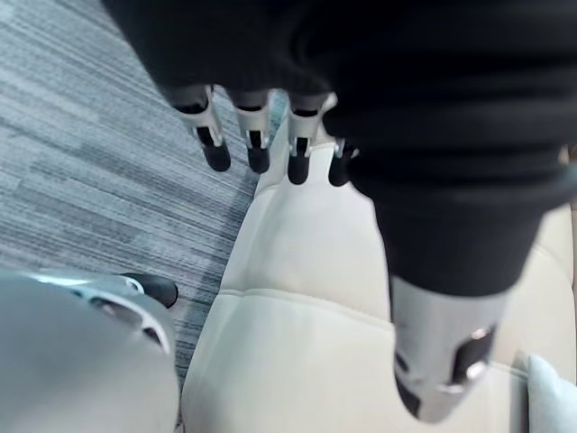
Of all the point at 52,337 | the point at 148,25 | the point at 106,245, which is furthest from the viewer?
the point at 106,245

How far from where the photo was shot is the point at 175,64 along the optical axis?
7.5 cm

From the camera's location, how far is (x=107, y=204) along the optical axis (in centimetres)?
51.9

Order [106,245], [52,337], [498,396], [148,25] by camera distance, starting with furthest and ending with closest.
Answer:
[106,245] > [498,396] > [52,337] > [148,25]

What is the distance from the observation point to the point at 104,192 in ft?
1.71

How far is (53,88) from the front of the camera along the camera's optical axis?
517 millimetres

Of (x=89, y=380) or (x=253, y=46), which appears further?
(x=89, y=380)

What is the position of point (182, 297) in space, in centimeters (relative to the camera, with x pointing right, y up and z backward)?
(-22.6, -14.5, -54.5)

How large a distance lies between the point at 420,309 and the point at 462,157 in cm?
3.8

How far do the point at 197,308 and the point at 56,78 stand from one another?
52.5cm

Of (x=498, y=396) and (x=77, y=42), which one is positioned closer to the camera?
(x=498, y=396)

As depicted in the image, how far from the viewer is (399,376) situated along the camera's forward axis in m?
0.08

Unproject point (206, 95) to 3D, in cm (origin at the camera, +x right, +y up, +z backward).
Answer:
(-3.7, 5.4, -11.4)

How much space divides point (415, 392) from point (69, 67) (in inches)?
29.61

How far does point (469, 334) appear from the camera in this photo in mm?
65

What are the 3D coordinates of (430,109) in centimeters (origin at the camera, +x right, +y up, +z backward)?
(2.2, 1.9, -4.5)

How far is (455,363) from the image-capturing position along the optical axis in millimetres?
70

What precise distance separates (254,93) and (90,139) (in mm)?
572

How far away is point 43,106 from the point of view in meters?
0.51

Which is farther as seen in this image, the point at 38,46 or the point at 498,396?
the point at 38,46

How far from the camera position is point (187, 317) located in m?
0.54

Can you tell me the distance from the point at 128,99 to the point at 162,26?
2.093 feet

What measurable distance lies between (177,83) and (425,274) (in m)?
0.09
